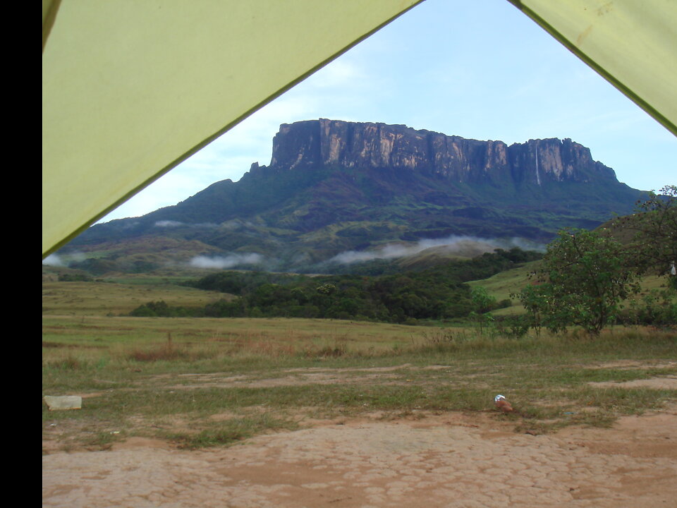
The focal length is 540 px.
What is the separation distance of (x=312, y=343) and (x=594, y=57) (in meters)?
12.0

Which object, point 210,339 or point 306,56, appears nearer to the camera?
point 306,56

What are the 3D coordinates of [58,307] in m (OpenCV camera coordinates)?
(-15.06, 2.92, 30.52)

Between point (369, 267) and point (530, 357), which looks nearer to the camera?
point (530, 357)

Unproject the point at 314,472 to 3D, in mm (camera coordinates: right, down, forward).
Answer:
(-152, 1387, 3454)

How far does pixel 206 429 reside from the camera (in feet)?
15.9

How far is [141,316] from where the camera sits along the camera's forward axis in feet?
90.8

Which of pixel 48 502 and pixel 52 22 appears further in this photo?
pixel 48 502

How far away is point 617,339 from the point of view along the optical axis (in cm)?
1078

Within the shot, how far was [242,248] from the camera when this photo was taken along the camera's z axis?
70243mm

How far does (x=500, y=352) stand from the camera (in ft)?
34.7

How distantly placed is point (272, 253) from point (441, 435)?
215 ft

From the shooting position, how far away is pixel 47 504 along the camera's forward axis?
114 inches

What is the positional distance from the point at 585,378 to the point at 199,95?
665cm

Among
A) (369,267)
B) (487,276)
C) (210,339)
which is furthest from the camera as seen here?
(369,267)

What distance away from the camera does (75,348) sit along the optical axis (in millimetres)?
13936

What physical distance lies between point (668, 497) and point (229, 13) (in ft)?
9.87

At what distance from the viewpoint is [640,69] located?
54.1 inches

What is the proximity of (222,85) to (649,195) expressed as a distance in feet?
39.8

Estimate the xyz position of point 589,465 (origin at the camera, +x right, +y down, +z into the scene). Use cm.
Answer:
(160, 134, 332)

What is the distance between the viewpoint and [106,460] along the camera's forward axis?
12.7 feet

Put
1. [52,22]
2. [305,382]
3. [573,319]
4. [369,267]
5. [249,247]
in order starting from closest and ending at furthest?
[52,22] < [305,382] < [573,319] < [369,267] < [249,247]

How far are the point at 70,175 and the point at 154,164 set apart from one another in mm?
214
